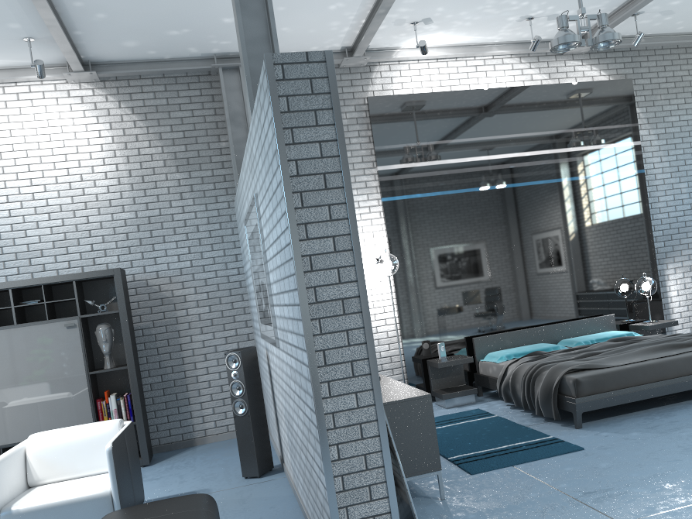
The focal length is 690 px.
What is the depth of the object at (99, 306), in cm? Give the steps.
Edge pixels: (84, 301), (116, 297)
Physical span ≈ 31.0 cm
Apparent span = √((116 − 84)² + (301 − 297)²) = 32 px
Distance = focal length × physical span / apparent span = 690 × 31.0 / 32 = 668.4 cm
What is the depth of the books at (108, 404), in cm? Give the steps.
Edge pixels: (106, 389), (109, 419)
Physical span ≈ 29.2 cm
Apparent span = √((109 − 106)² + (419 − 389)²) = 30 px
Distance = focal length × physical span / apparent span = 690 × 29.2 / 30 = 671.6 cm
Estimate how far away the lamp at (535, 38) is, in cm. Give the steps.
Edge pixels: (531, 16), (534, 52)
Physical span ≈ 38.4 cm
Apparent span = √((534 − 531)² + (52 − 16)²) = 36 px
Distance = focal length × physical span / apparent span = 690 × 38.4 / 36 = 736.0 cm
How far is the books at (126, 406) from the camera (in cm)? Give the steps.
Edge pixels: (125, 393), (128, 420)
Physical span ≈ 26.8 cm
Apparent span = √((128 − 125)² + (420 − 393)²) = 27 px
Distance = focal length × physical span / apparent span = 690 × 26.8 / 27 = 684.9 cm
